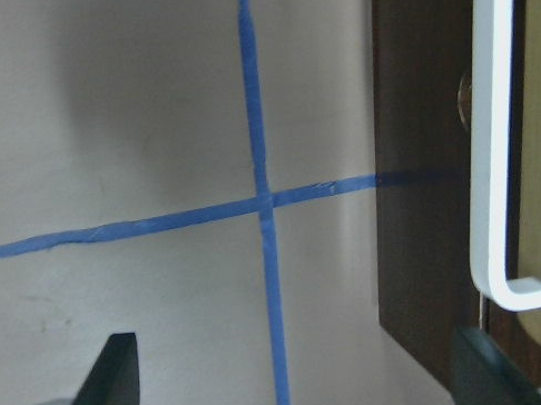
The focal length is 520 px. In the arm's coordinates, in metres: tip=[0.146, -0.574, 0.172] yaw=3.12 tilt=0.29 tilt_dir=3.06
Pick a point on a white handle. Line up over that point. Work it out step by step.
White handle: pixel (517, 294)
Where the gripper would land: (192, 212)
Offset right in the image ~ 0.106 m
Offset up in the image ~ -0.007 m
Image right, in the arm's axes = (cos(yaw), sin(yaw)) = (cos(3.12), sin(3.12)) = (-1.000, 0.022)
Image up, in the arm's axes = (-sin(yaw), cos(yaw)) = (-0.022, -1.000)
Move = offset right * image right + offset up * image up = 0.106 * (-1.000, 0.022) + (-0.007) * (-0.022, -1.000) = (-0.106, 0.009) m
New position = tip + move = (0.146, -0.574) + (-0.106, 0.009) = (0.040, -0.565) m
Length of the move = sqrt((-0.106)**2 + 0.009**2) = 0.106 m
Lined up before moving (within 0.02 m)? 0.106 >= 0.02, so no
